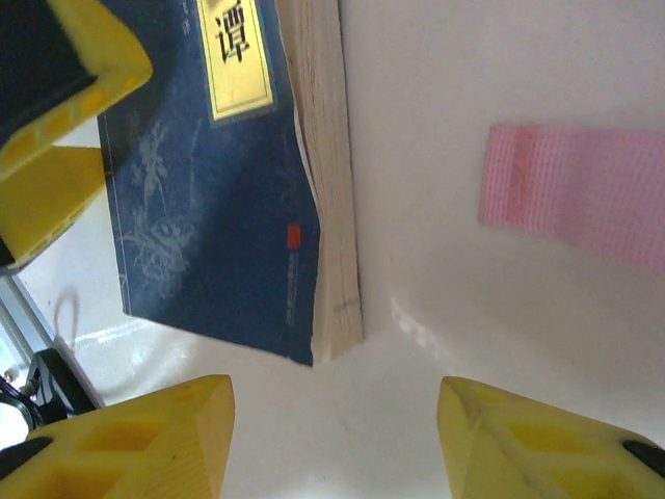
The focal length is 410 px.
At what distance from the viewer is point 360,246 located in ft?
0.432

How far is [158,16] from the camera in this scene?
0.485 feet

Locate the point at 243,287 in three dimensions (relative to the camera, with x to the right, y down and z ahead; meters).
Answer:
(-0.030, 0.013, 0.142)

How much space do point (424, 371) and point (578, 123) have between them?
0.080 metres

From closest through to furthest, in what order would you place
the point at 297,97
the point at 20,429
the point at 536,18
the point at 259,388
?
the point at 536,18, the point at 297,97, the point at 259,388, the point at 20,429

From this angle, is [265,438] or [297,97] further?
[265,438]

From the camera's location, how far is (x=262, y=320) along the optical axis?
0.136m

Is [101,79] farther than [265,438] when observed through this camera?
No

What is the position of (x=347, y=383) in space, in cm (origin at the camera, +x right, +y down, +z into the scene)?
(0.6, 4.7, 14.2)

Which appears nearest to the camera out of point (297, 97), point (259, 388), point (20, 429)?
point (297, 97)

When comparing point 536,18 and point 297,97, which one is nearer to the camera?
point 536,18

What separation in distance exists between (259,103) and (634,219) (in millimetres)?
104

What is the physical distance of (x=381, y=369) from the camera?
0.441 feet

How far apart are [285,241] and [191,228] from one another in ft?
0.160

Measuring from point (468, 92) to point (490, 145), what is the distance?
0.052ft

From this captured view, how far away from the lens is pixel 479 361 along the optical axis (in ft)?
0.382

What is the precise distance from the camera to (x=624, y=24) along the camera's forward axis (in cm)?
8.9

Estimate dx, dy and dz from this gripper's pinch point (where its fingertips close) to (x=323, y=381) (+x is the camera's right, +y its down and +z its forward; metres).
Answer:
(-0.004, 0.014, 0.054)

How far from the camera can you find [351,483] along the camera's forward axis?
0.486ft

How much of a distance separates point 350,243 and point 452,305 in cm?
3.5

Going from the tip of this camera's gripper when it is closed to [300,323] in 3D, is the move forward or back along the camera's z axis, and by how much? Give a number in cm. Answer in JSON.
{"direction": "forward", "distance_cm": 3.2}

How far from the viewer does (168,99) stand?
153 millimetres

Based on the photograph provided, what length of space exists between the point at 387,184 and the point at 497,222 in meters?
0.034

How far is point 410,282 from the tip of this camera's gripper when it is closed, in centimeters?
4.5

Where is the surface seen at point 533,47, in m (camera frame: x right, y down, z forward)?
(0.049, -0.049, 0.098)

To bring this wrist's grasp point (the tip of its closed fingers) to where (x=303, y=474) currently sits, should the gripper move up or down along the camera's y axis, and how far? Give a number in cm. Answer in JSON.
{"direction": "down", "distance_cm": 5.5}

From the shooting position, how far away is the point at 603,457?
59 mm
